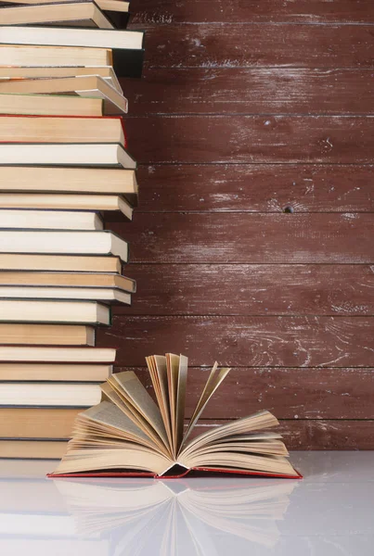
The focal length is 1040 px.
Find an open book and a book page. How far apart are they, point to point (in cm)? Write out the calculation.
Open book: pixel (165, 433), depth: about 116.9 cm
Book page: pixel (181, 400), depth: about 117.7 cm
Gap in the image plane: about 4.0 cm
Depth gap = 117.7 - 116.9 = 0.8 cm
Distance = sqrt(gap in the image plane^2 + depth gap^2) = sqrt(4.0^2 + 0.8^2) = 4.1 cm
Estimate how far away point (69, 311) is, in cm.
129.6
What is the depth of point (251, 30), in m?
1.548
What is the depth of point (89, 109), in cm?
131.4
